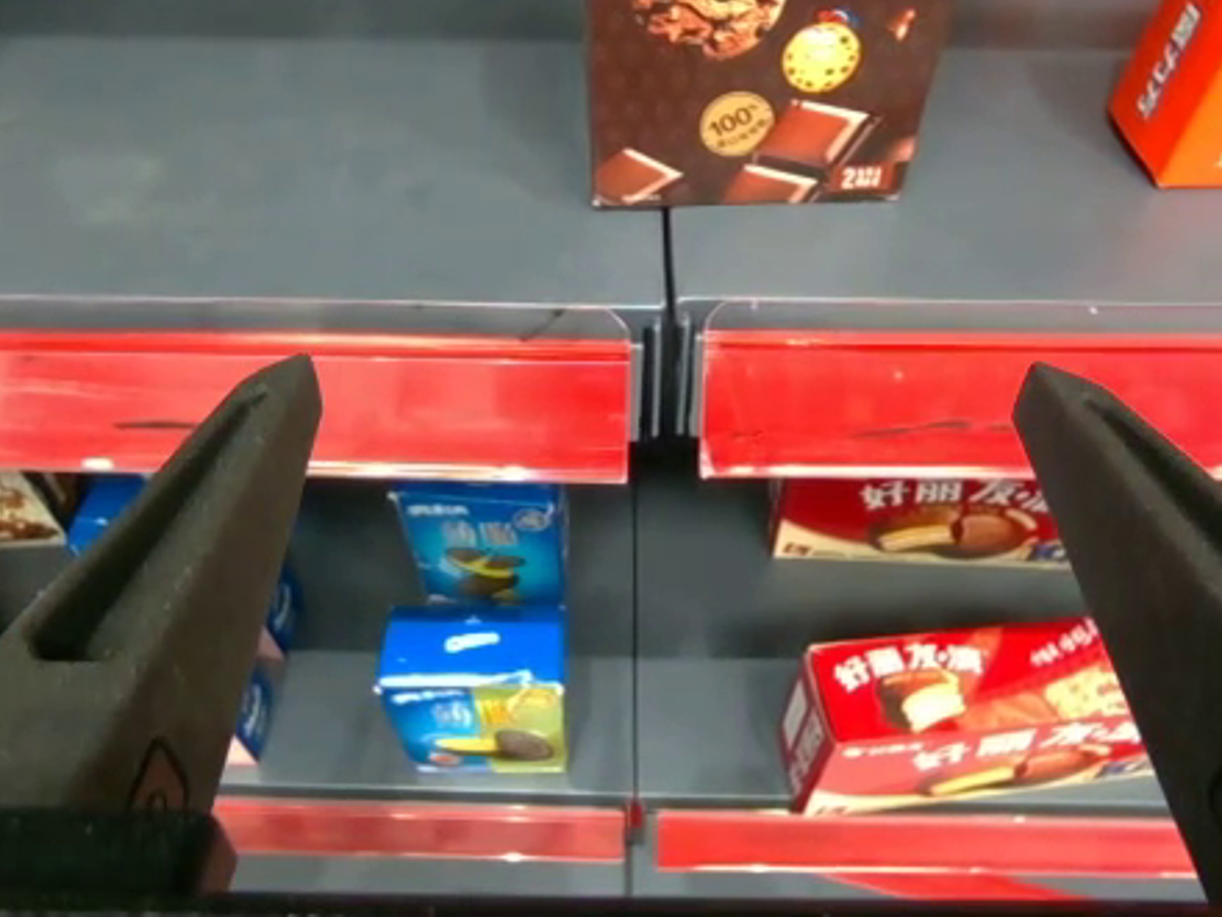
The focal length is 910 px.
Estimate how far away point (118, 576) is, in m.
0.085
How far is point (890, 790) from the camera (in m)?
0.511
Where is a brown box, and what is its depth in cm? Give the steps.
Position in the image: (765, 15)
Opposite edges: (590, 62), (934, 62)
Apparent size = 934 - 590 = 344 px
True size ≈ 8.7 cm
Distance from the camera = focal length · true size / apparent size = 910 · 8.7 / 344 = 23.0 cm
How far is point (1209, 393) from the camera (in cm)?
23.3
